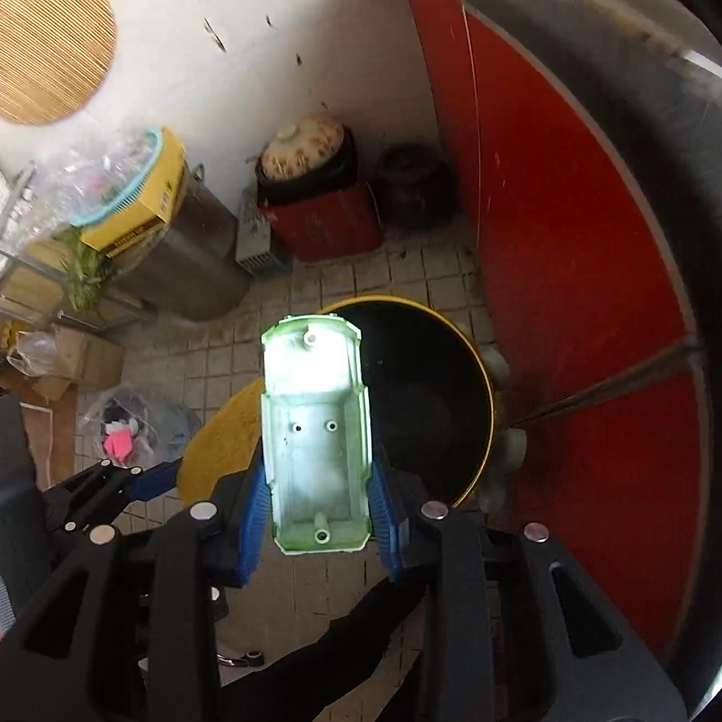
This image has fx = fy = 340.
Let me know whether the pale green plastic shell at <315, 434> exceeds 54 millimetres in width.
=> No
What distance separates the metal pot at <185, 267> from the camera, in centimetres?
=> Approximately 85.5 centimetres
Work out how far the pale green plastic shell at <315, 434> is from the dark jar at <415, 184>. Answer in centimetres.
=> Approximately 81.6 centimetres
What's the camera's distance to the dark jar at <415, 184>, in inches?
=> Approximately 29.0 inches
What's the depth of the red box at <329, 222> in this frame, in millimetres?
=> Approximately 827 millimetres
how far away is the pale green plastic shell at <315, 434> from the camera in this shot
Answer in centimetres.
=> Approximately 11.0 centimetres
